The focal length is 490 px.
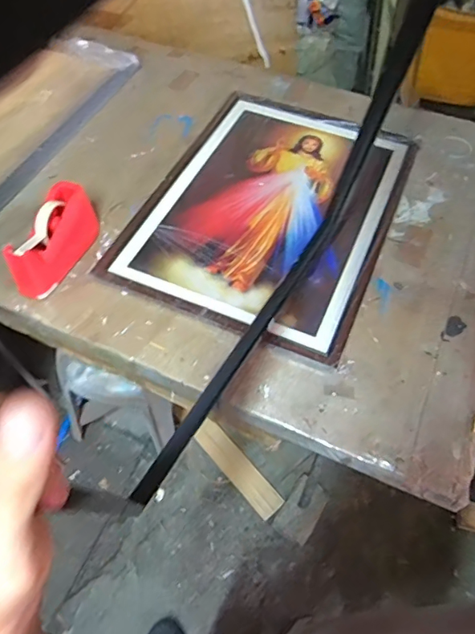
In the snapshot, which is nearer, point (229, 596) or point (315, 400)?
point (315, 400)

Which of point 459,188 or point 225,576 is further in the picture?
point 225,576

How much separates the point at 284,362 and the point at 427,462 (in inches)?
10.47

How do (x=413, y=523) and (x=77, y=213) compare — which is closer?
(x=77, y=213)

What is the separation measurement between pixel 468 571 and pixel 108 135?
58.36 inches

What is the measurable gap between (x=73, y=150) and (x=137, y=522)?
1.056m

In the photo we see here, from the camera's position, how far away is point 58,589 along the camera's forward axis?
1350 mm

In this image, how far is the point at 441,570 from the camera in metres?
1.382

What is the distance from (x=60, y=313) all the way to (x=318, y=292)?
1.521 feet

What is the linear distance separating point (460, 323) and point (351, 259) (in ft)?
0.724

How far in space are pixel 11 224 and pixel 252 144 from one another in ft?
1.822

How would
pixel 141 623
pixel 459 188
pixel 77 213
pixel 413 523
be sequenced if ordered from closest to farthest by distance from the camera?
pixel 77 213
pixel 459 188
pixel 141 623
pixel 413 523

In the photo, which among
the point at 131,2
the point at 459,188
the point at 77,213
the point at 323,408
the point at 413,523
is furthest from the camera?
the point at 131,2

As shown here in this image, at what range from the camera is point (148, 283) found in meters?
0.892

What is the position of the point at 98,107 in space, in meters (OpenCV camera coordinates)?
(-0.345, -0.520, 1.210)

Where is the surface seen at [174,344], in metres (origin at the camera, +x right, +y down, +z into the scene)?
(-0.107, 0.047, 0.830)

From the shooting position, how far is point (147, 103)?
4.051 ft

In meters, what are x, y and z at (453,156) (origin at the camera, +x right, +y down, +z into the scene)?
(0.498, -0.370, 1.125)

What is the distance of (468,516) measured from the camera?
4.657 ft

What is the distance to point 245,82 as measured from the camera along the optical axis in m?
1.251

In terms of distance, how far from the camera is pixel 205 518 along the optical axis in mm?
1459

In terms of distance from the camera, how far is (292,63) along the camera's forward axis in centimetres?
184.1

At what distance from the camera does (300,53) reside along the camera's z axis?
5.945ft
